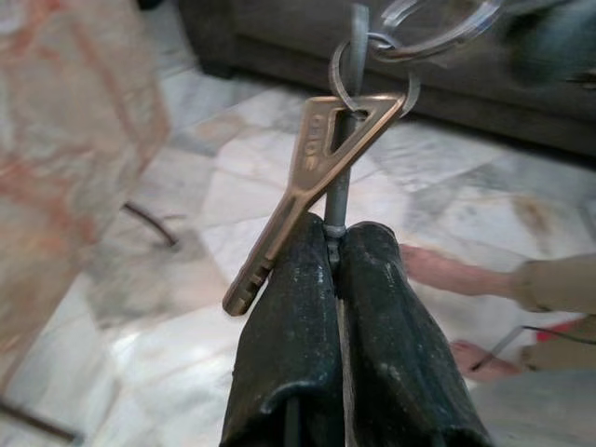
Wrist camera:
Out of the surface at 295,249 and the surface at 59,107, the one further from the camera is the surface at 59,107.
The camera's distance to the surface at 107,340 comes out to 35 inches.
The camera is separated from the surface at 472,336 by 38 inches.
